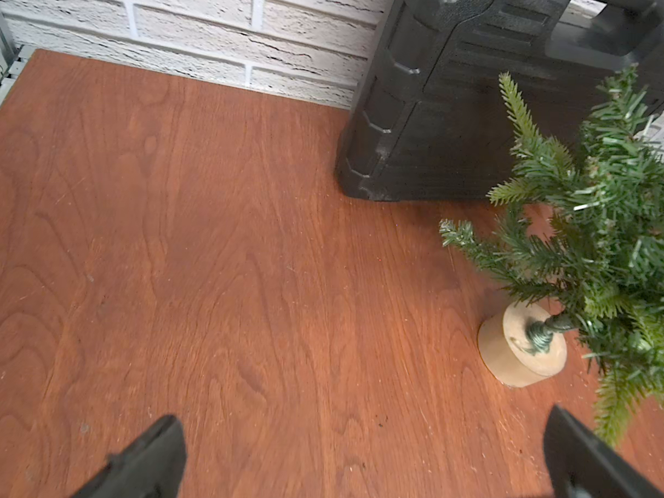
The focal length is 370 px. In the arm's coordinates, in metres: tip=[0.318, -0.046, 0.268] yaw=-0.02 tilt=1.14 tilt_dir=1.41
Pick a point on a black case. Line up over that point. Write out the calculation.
Black case: pixel (475, 22)
Where the gripper would land: (270, 485)
Gap right in the picture: about 0.090 m
Gap up in the picture: about 0.264 m
Picture right, in the arm's axes = (cos(yaw), sin(yaw)) = (cos(-0.02), sin(-0.02)) = (1.000, -0.020)
Picture up, in the arm's axes = (-sin(yaw), cos(yaw)) = (0.020, 1.000)
Move = gap right * picture right + gap up * picture up = 0.090 * (1.000, -0.020) + 0.264 * (0.020, 1.000) = (0.095, 0.262) m
Goal = tip + move = (0.318, -0.046) + (0.095, 0.262) = (0.413, 0.216) m
Distance to move = sqrt(0.095^2 + 0.262^2) = 0.279 m
Already lined up (within 0.02 m)? 0.279 >= 0.02, so no
